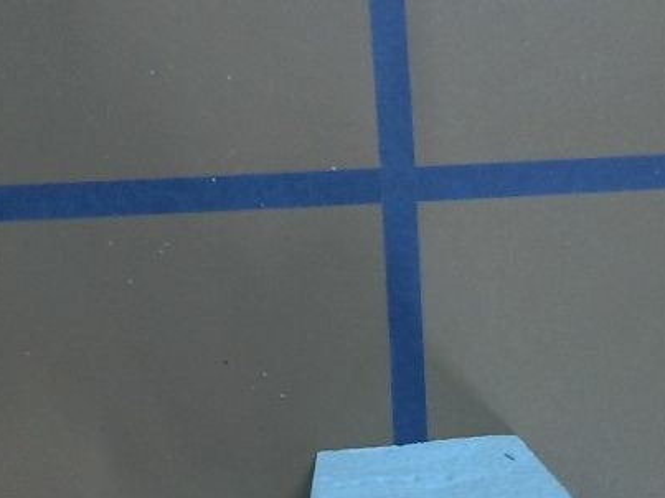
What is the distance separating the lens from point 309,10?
0.217 meters

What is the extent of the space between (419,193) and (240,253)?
0.053m

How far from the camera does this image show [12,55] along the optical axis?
21.8 cm

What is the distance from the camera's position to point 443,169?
21.6cm

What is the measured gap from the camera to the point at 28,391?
220mm

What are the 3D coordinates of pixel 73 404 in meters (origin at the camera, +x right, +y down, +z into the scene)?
(-0.073, 0.044, 0.219)

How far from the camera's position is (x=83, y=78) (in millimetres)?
218

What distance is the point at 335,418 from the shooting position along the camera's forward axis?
21.8 cm

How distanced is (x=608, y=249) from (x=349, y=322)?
0.253 feet

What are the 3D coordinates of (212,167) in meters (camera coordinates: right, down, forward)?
(-0.033, -0.023, 0.218)

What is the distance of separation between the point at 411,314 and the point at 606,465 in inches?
2.87

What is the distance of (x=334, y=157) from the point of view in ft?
0.712

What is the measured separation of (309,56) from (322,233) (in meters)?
0.049

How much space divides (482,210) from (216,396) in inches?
3.63

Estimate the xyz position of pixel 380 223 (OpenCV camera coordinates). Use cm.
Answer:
(1.4, -0.7, 21.7)

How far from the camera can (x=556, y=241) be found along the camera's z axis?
216 mm

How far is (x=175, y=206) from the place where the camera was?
0.716 feet

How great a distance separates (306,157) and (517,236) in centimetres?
6.4
